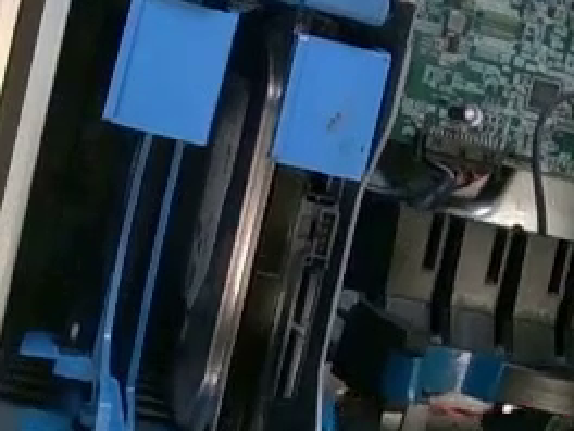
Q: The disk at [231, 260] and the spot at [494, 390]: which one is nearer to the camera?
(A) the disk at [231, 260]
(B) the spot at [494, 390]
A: A
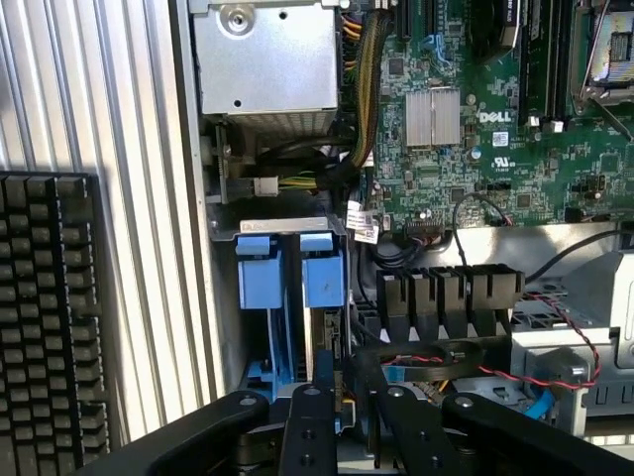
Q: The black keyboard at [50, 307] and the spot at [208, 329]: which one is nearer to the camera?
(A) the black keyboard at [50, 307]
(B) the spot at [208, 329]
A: B
